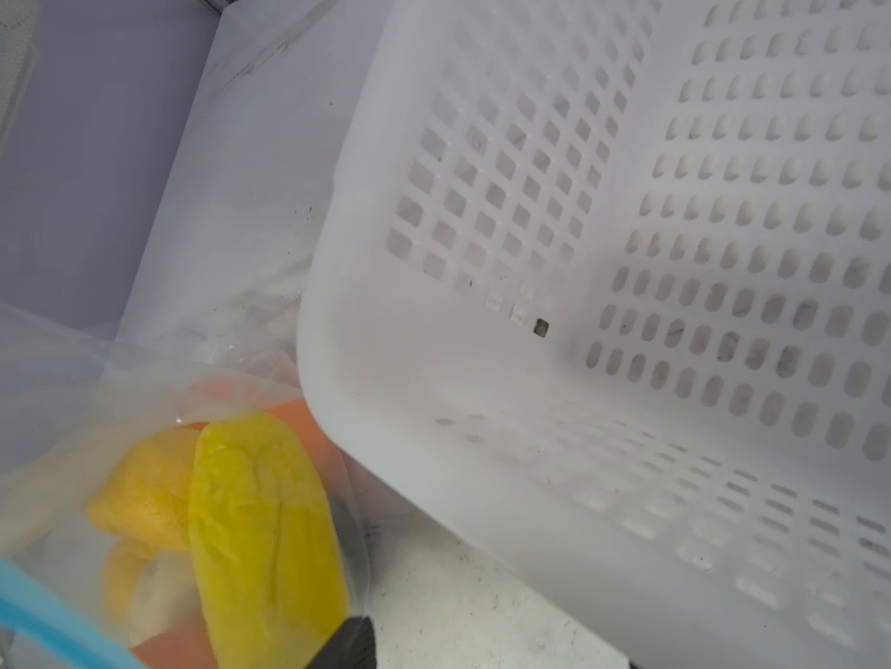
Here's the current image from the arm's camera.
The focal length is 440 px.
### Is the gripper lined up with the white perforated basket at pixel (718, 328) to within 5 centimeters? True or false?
false

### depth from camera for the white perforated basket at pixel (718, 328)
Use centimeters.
roughly 16.4 centimeters

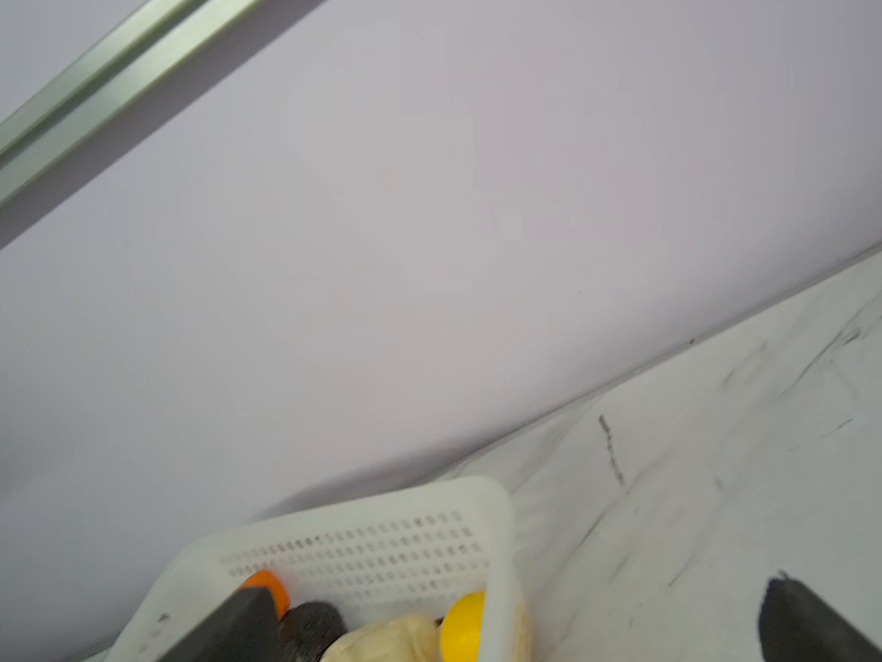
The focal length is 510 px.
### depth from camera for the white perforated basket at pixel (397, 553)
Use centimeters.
roughly 39.2 centimeters

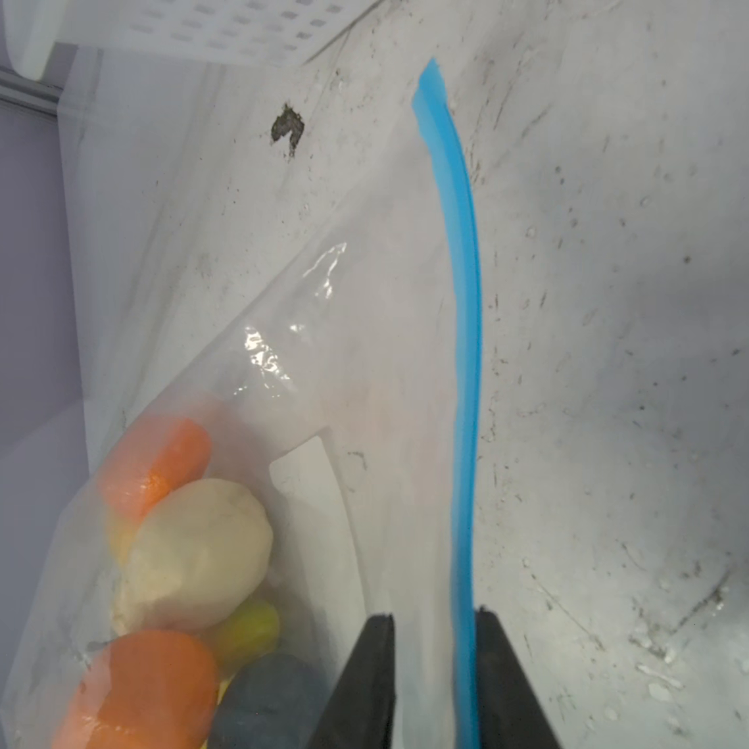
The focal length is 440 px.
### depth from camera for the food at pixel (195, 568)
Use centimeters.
roughly 21.1 centimeters

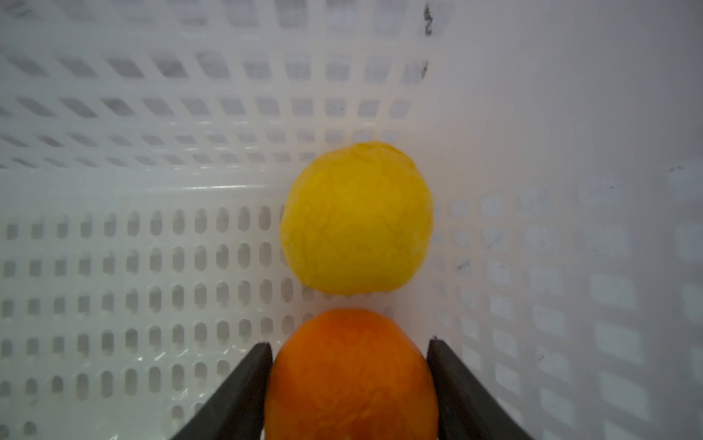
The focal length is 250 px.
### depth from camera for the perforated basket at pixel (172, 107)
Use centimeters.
roughly 7.7 centimeters

